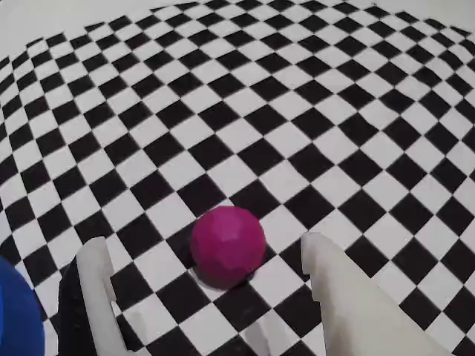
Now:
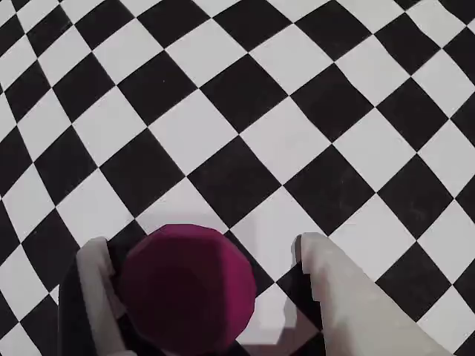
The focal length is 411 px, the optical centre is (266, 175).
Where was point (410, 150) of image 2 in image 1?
[357, 186]
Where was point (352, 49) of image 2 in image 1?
[324, 134]
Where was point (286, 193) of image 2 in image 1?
[284, 208]
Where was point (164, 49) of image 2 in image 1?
[214, 133]
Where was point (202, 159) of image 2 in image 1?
[237, 189]
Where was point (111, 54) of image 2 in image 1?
[181, 133]
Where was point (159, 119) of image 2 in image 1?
[212, 169]
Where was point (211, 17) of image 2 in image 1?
[242, 117]
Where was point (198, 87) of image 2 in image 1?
[235, 154]
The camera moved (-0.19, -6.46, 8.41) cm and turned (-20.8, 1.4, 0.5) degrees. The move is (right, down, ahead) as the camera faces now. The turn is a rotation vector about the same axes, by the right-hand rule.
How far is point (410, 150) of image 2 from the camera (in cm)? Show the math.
Match in image 1: (357, 186)
Lens distortion: too large to triangulate
Estimated depth ≈ 12.3 cm
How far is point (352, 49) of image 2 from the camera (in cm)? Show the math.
Match in image 1: (324, 134)
Lens distortion: too large to triangulate
Estimated depth ≈ 13.1 cm
